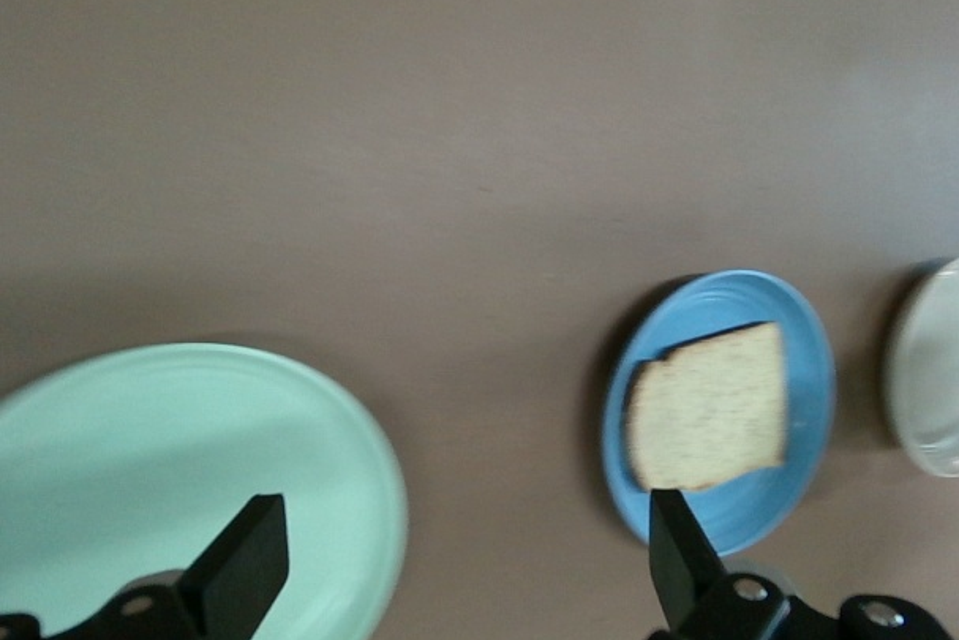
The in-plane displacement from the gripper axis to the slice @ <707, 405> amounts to 5.7 inches to the right and 2.0 inches down.
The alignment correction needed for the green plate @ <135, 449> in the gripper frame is 6.4 inches to the left and 1.1 inches down.
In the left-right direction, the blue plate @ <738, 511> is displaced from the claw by 6.9 inches to the right.
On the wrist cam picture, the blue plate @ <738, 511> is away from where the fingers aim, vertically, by 5.3 inches down.
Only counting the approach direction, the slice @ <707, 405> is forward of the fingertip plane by 10.0 inches.
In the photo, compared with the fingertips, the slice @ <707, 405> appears higher.
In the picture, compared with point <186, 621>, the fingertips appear higher.
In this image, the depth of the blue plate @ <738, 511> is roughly 17.4 inches.
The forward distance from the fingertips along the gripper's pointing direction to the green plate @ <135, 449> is 4.5 inches.
